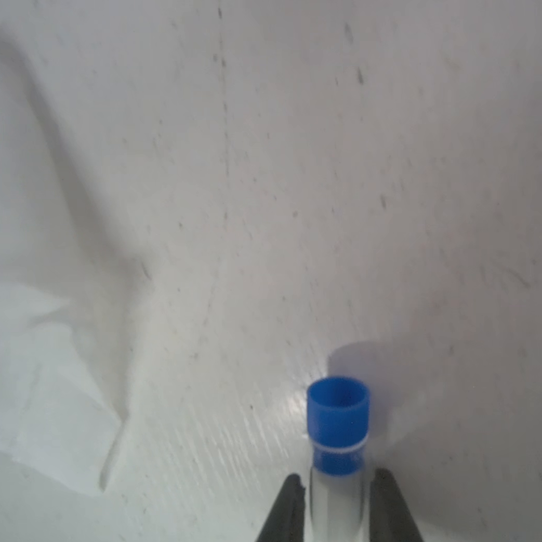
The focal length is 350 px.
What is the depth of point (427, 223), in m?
0.076
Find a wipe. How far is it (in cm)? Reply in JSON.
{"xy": [17, 396], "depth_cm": 12.6}
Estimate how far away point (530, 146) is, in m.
0.067
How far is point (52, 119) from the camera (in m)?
0.099
